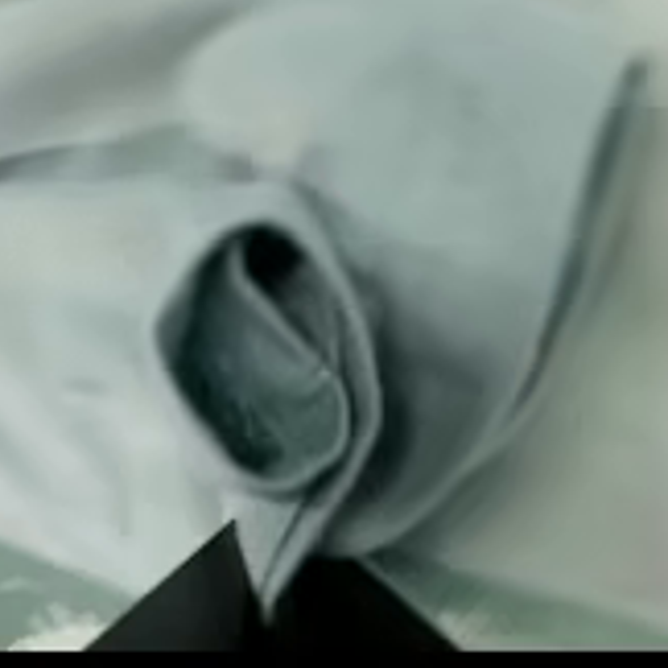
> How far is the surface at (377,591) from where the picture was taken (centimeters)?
Looks like 15.3cm.
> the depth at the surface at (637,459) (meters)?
Looks like 0.165m.
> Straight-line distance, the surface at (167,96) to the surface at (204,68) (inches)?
Estimated: 0.5in.
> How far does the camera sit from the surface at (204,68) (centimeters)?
The surface at (204,68) sits about 18.7cm away.
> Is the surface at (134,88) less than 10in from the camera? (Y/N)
Y.
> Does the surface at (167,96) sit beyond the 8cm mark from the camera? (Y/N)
Y.
